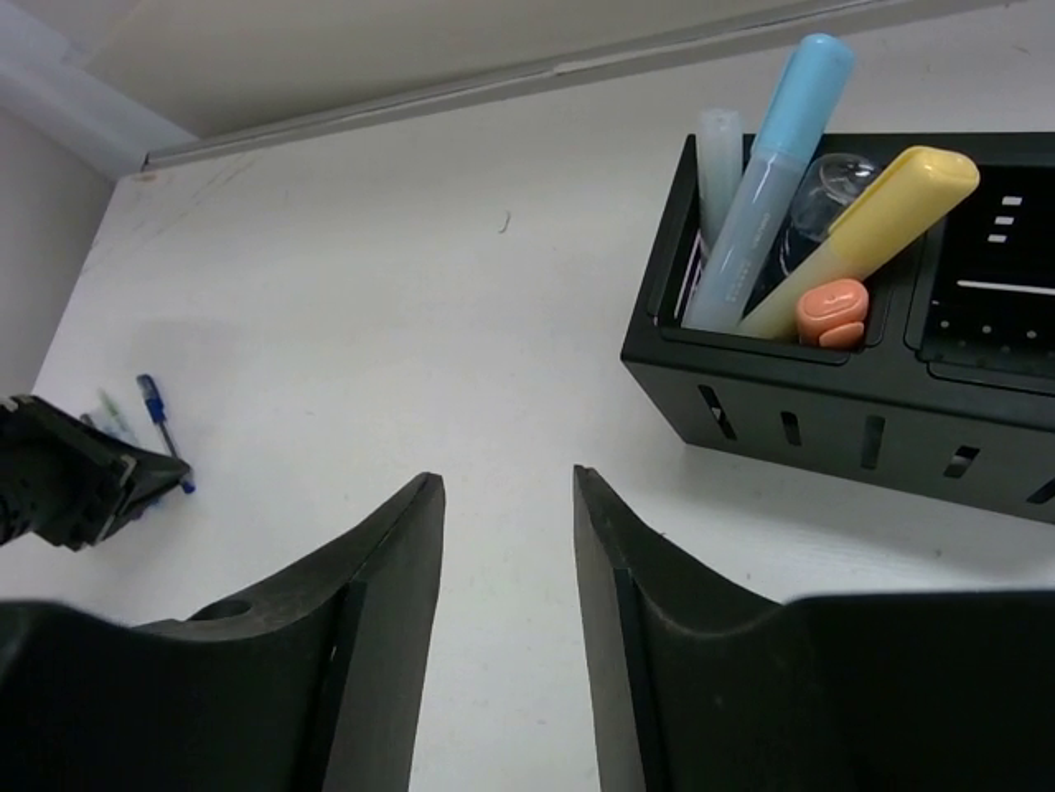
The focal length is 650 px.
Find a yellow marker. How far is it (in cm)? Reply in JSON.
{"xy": [925, 182], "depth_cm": 18.8}
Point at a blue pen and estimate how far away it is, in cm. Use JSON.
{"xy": [818, 66], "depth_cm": 22.7}
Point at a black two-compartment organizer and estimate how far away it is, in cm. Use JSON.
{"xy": [940, 411], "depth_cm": 20.6}
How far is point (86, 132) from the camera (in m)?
0.758
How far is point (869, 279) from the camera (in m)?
0.227
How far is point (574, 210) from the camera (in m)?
0.454
